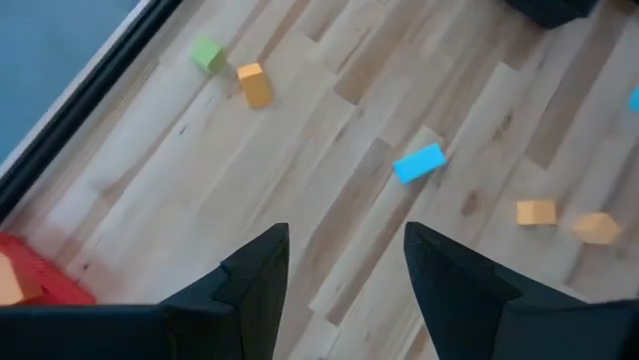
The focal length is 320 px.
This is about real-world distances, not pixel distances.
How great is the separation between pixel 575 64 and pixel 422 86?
9.16 inches

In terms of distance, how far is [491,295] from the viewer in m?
0.062

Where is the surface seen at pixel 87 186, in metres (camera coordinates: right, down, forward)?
(-0.284, 0.004, 0.388)

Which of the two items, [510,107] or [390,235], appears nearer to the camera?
[390,235]

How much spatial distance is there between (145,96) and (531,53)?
0.530 metres

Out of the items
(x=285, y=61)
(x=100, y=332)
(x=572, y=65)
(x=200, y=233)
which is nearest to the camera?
(x=100, y=332)

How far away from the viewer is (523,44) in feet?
1.502

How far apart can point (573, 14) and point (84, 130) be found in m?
0.642

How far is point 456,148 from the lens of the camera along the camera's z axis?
0.431 meters

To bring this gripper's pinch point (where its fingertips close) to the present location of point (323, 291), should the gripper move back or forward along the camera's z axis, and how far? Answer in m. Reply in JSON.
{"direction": "forward", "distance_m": 0.286}

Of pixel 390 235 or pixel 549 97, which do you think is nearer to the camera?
pixel 390 235

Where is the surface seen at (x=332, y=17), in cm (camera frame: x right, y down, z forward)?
(1.5, -22.6, 44.0)

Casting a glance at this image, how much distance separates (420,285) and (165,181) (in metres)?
0.375

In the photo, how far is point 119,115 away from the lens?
40.0 centimetres

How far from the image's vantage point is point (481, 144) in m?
0.434

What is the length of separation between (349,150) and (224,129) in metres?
0.162

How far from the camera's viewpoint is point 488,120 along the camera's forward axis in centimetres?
43.9

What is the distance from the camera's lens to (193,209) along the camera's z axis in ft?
1.295

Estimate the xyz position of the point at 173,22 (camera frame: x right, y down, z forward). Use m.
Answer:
(-0.196, -0.211, 0.423)

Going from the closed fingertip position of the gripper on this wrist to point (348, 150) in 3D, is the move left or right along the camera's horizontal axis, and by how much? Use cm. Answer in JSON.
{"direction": "right", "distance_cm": 2.5}

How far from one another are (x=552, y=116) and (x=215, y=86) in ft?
1.515

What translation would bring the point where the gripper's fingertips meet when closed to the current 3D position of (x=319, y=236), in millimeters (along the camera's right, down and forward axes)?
(-14, 47, 293)

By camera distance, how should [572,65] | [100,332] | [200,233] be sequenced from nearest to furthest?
[100,332] → [200,233] → [572,65]

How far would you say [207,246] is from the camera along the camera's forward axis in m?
0.391

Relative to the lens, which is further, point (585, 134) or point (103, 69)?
point (585, 134)

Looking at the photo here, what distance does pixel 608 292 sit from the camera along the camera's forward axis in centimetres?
42.1

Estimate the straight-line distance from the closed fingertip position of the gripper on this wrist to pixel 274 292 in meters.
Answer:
0.036
